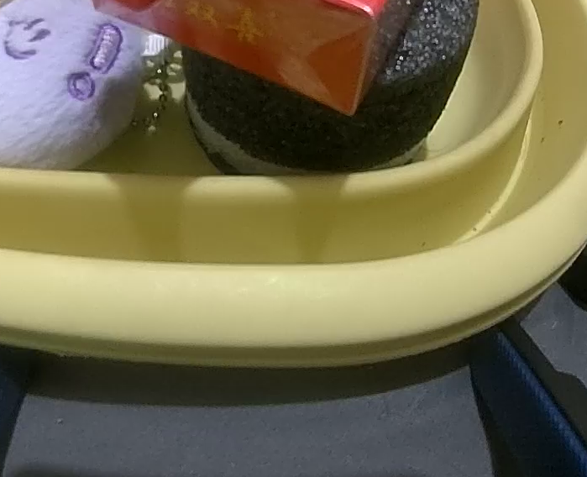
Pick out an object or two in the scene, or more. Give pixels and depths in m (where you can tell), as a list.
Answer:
- black sponge roll (324, 113)
- pale yellow basin (173, 290): 0.078 m

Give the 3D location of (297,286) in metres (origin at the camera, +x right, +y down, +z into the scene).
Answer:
(0.001, 0.008, 0.081)

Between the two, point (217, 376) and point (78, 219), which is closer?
point (78, 219)

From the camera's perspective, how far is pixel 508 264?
0.089 metres

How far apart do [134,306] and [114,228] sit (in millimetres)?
24

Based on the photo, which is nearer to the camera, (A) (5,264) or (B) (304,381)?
(A) (5,264)

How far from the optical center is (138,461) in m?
0.111

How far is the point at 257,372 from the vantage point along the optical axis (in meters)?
0.127

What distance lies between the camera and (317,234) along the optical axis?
3.99 inches

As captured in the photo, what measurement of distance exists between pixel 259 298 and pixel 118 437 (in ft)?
0.208

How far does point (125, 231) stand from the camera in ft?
0.314

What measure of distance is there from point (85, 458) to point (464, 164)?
0.361 ft

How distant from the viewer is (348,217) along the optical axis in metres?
0.100

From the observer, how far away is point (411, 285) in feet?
0.275

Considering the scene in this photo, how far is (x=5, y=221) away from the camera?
9.4 cm

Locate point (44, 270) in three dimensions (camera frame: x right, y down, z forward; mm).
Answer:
(-41, 6, 77)

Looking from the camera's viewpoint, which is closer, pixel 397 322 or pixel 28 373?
pixel 397 322

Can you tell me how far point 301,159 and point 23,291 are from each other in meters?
0.063
